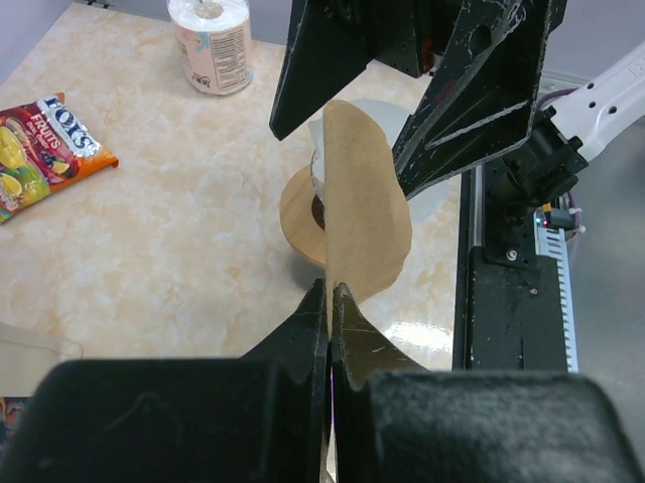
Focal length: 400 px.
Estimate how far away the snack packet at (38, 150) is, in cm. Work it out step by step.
Actual size ≈ 10.8 cm
Endpoints: (17, 107), (58, 189)
Apparent size = √((58 - 17)² + (189 - 107)²) = 92 px
Distance = focal length · actual size / apparent size = 400 · 10.8 / 92 = 47.0 cm
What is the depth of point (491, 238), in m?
0.52
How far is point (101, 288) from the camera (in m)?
0.46
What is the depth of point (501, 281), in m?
0.50
